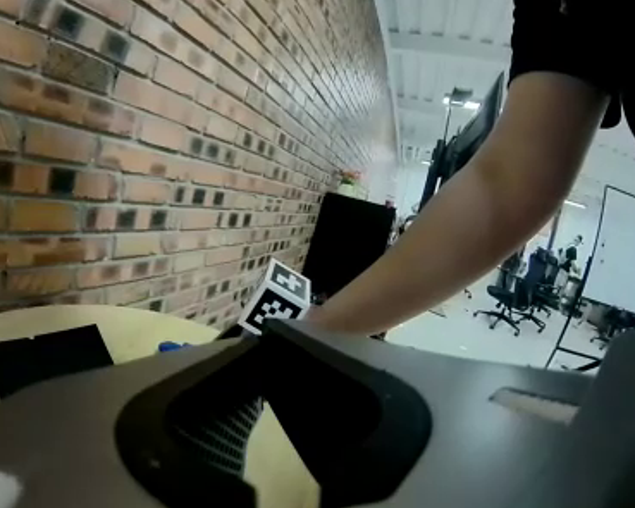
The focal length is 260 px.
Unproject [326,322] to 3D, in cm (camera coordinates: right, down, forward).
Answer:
(1.2, 8.7, 33.7)

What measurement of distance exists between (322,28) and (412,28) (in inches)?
92.53

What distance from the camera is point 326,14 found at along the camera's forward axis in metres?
0.834

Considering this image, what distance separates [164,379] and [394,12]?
335.5 cm

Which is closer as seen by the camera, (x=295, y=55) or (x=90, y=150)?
(x=90, y=150)

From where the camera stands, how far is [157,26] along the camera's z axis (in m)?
0.296

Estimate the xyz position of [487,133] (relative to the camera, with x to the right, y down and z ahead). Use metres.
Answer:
(0.748, -0.468, 0.968)

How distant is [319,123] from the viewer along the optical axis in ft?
3.751

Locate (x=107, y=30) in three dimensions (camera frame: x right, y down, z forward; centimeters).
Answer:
(-32.2, -34.5, 22.4)

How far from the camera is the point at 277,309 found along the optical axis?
31.7 cm

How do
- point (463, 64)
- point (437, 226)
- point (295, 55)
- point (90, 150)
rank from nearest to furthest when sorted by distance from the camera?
point (437, 226) < point (90, 150) < point (295, 55) < point (463, 64)

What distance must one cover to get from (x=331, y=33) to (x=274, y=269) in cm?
119.0

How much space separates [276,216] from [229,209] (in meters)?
0.337

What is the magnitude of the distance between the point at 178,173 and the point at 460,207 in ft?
1.754

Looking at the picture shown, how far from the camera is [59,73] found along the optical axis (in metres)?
0.197

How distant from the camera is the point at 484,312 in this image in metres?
4.490

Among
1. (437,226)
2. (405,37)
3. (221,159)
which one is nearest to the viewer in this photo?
(437,226)

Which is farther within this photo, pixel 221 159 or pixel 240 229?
pixel 240 229

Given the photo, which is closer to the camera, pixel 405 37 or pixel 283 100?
pixel 283 100

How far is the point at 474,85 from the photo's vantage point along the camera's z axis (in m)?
3.089

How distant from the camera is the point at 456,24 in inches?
80.36

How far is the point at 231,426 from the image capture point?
0.307 feet

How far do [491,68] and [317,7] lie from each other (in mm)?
3173
